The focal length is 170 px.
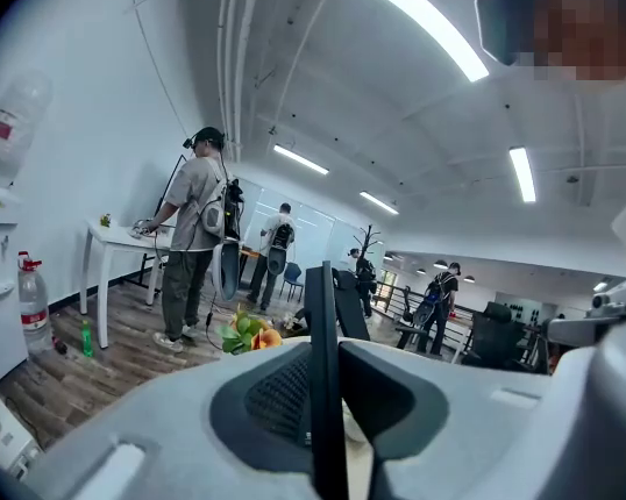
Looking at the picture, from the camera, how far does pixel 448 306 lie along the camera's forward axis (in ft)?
8.06

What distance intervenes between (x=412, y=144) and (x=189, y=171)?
12.506 feet

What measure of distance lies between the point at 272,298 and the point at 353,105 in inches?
161.27

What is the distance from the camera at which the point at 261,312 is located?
264.6 cm

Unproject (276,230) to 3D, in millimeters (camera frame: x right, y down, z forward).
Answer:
(-605, -319, 2874)

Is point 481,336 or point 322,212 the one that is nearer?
point 481,336

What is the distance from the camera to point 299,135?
142.84 inches

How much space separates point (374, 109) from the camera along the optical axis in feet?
8.36

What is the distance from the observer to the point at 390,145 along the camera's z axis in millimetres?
3282

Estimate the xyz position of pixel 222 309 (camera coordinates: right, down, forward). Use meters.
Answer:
(-1.241, 0.805, 2.199)

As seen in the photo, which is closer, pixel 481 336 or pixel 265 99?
pixel 481 336

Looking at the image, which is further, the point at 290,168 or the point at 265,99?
the point at 290,168

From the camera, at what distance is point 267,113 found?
3.25m

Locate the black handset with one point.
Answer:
(325, 407)

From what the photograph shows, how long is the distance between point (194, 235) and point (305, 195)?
13.078ft

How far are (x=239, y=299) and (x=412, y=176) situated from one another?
15.791 ft

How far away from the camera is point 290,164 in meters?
4.55

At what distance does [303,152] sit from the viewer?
4325mm
